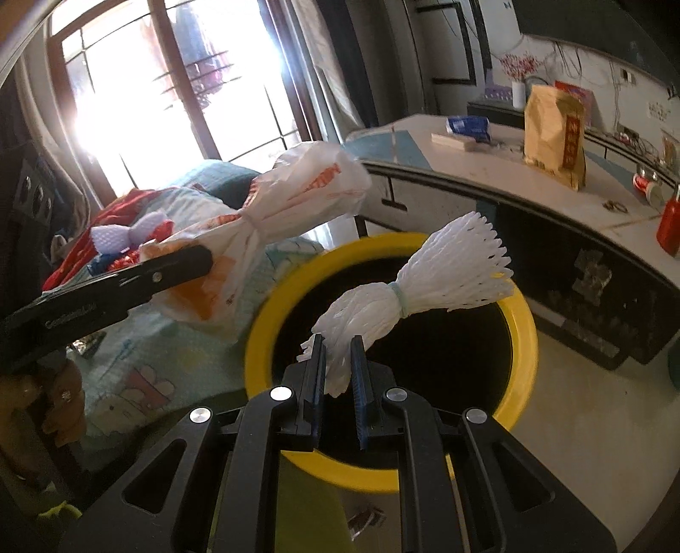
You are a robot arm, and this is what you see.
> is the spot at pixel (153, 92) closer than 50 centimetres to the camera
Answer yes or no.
no
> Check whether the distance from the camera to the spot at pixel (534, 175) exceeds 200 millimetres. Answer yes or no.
yes
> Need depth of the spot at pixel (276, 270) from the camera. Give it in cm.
27.8
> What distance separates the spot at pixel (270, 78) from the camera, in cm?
152.0
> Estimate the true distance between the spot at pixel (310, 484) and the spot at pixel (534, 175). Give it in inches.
31.3
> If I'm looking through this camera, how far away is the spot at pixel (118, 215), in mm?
524
